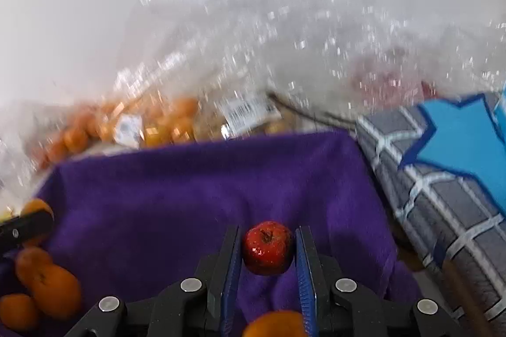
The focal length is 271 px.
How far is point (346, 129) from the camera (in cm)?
22.5
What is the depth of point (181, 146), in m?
0.237
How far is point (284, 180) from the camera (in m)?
0.214
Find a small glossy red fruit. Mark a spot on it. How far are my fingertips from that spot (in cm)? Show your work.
Where the fingertips would meet: pixel (270, 240), depth ≈ 12.9 cm
Small glossy red fruit: pixel (266, 247), depth ≈ 11.1 cm
Forward = object depth − fingertip depth = 11.1 − 12.9 = -1.8 cm
Right of the fingertips ≈ -0.2 cm
Down from the fingertips ≈ -0.2 cm
Straight-line distance = √(forward² + right² + down²) = √((-1.8)² + (-0.2)² + (-0.2)²) = 1.8 cm
